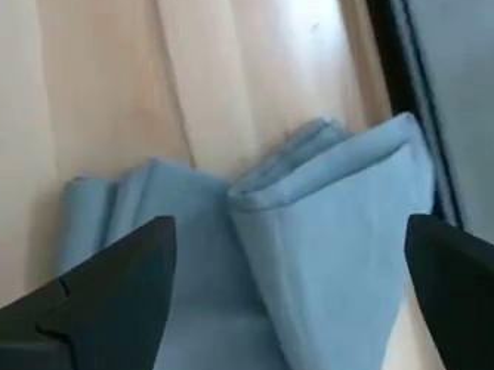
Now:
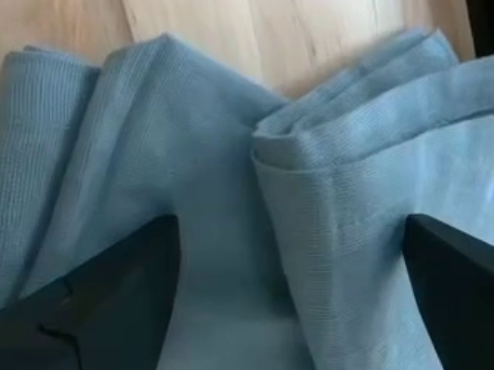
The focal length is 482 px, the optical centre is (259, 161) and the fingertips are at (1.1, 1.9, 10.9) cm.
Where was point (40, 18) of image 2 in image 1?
[139, 117]
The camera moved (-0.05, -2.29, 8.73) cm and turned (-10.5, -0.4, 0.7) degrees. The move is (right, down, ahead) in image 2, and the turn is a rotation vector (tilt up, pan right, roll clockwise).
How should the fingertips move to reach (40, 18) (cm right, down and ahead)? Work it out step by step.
In image 1: (139, 117)
Lens distortion: small
Corrected for the turn = (139, 117) rotated by (10.5, 0.4, -0.7) degrees = (137, 27)
Disparity in x = 137 - 40 = 97 px
Pixels from centre = 137 - 259 = -122 px
Depth = (focal length * move right - pixels from centre * move ahead) / disparity = (482 * (-0.05) - (-122) * 8.73) / 97 = (-24.1 - (-1065.06)) / 97 = 1040.96 / 97 = 10.7 cm
Right of the camera = (x - centre x) * depth / focal length = (40 - 259) * 10.7 / 482 = -4.9 cm
Down from the camera = (y - centre y) * depth / focal length = (18 - 161) * 10.7 / 482 = -3.2 cm
From the fingertips = (right, down, depth) - fingertips = (-4.9, -3.2, 10.7) - (1.1, 1.9, 10.9) = (-6.0, -5.1, -0.2) cm
Between the fingers? no
